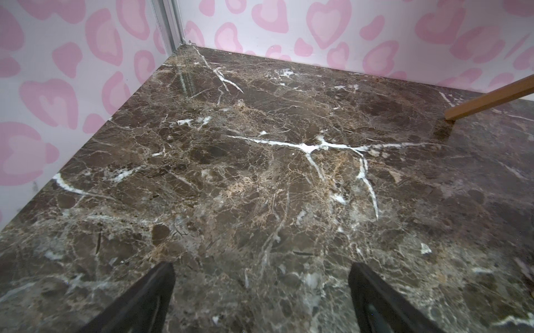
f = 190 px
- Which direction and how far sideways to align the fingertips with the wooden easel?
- right by 27.6 centimeters
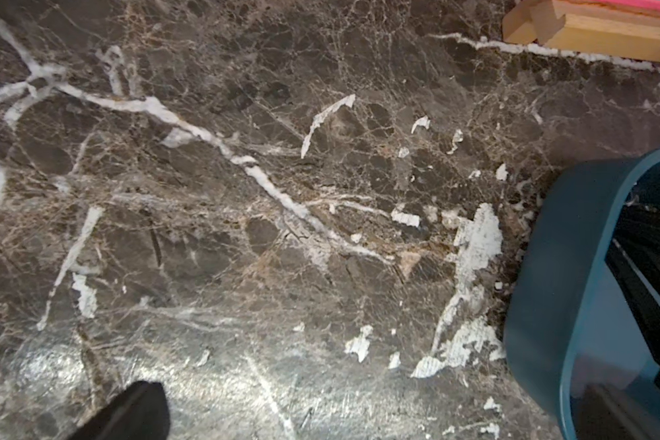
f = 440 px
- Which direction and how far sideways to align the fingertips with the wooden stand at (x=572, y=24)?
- right by 9.5 centimeters
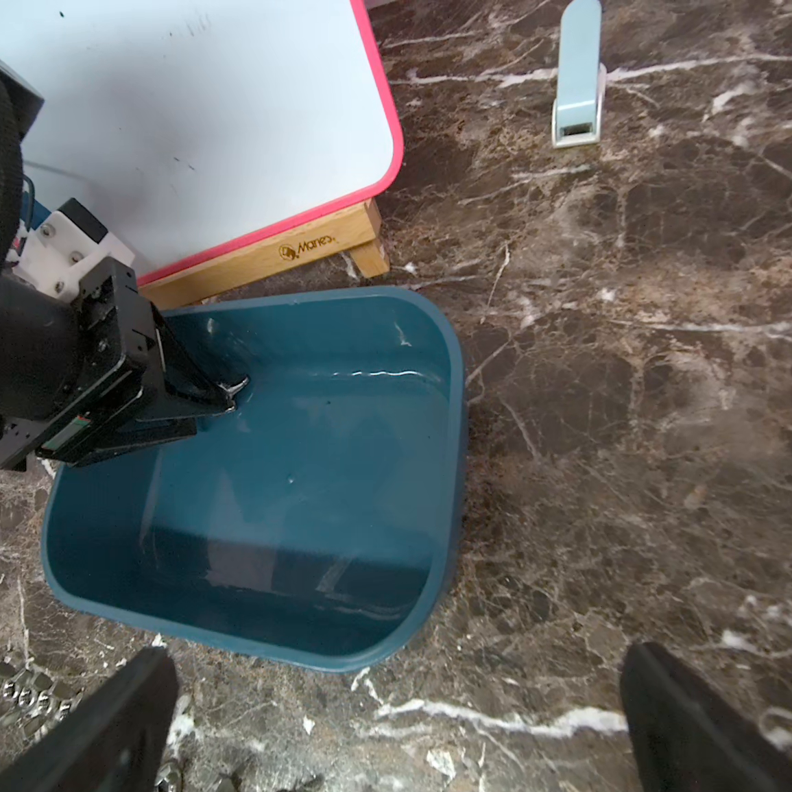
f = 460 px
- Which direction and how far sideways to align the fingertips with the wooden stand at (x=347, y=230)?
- left by 2.7 centimeters
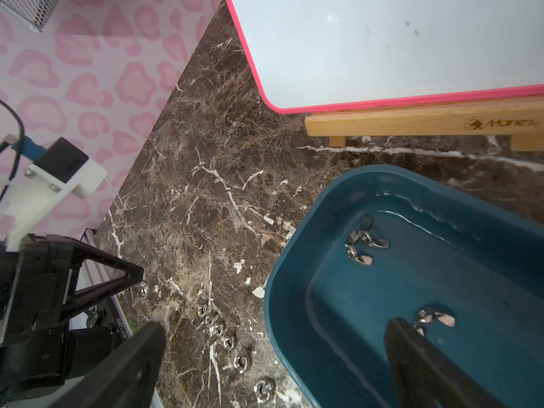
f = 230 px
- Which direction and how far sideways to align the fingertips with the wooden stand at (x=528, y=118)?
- right by 16.5 centimeters
